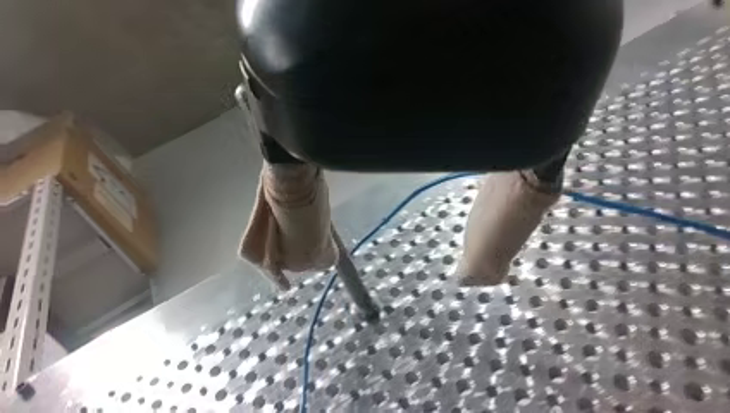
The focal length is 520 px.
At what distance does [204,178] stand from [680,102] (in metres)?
1.844

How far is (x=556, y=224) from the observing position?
32.2cm

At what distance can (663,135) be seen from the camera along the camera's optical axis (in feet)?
1.166

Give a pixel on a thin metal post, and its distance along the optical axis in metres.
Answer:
[353,288], 0.293 metres

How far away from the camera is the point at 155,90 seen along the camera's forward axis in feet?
7.504

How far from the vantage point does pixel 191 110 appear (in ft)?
7.874

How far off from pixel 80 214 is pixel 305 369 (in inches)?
52.94

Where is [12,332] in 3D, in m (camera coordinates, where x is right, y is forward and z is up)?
(-0.574, 0.838, -0.177)

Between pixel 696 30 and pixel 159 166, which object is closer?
pixel 696 30

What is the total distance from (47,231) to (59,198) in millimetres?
203

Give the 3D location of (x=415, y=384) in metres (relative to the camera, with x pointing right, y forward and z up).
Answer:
(0.023, 0.270, -0.084)

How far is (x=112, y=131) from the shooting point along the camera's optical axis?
2.274m

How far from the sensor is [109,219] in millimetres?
1477

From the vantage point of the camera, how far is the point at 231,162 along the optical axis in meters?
2.027

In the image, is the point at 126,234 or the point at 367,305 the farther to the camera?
the point at 126,234

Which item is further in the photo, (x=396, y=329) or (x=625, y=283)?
(x=396, y=329)

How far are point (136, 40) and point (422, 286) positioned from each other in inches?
88.54

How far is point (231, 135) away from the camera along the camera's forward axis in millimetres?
2226
